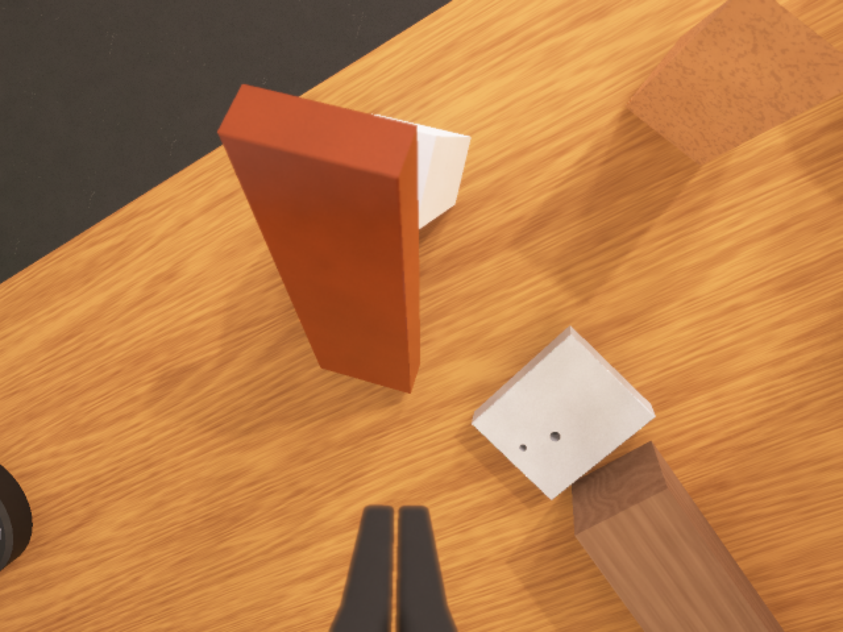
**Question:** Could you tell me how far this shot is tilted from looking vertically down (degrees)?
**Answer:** approx. 18 deg

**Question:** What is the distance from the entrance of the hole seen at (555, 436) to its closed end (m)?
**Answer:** approx. 0.009 m

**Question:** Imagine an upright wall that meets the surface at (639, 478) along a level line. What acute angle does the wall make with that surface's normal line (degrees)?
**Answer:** approx. 90 deg

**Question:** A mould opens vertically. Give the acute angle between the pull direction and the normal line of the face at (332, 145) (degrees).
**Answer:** approx. 40 deg

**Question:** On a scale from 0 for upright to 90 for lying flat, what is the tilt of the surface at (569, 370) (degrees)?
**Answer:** approx. 90 deg

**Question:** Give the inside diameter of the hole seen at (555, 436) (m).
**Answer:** approx. 0.006 m

